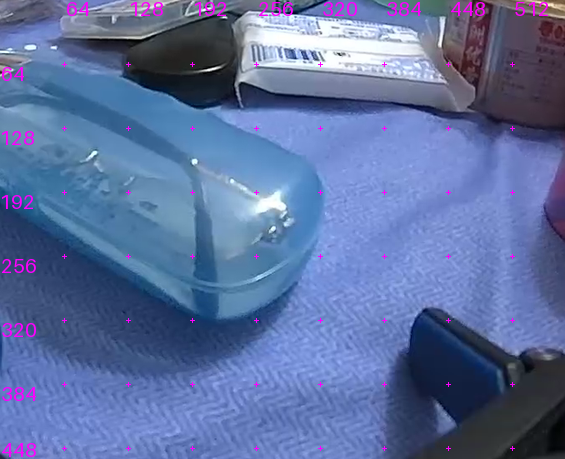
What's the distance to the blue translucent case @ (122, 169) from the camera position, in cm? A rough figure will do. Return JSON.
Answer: {"result_cm": 14}
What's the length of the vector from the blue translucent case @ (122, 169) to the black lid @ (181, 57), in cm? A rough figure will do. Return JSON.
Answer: {"result_cm": 11}
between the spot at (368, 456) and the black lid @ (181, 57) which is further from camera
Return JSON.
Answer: {"result": "black lid @ (181, 57)"}
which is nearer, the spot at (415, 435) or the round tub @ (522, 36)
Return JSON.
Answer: {"result": "spot at (415, 435)"}
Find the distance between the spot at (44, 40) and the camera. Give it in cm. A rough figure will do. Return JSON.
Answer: {"result_cm": 28}
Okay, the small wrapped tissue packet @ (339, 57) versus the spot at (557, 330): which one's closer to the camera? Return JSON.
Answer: {"result": "spot at (557, 330)"}
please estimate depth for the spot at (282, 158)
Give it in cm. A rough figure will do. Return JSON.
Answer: {"result_cm": 15}
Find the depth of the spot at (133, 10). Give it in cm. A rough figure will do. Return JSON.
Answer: {"result_cm": 27}
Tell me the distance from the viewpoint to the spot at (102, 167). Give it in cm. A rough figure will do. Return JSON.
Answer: {"result_cm": 14}
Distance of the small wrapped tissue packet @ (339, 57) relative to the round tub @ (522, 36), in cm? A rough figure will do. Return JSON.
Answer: {"result_cm": 8}
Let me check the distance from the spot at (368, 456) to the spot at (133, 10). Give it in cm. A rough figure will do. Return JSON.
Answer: {"result_cm": 23}
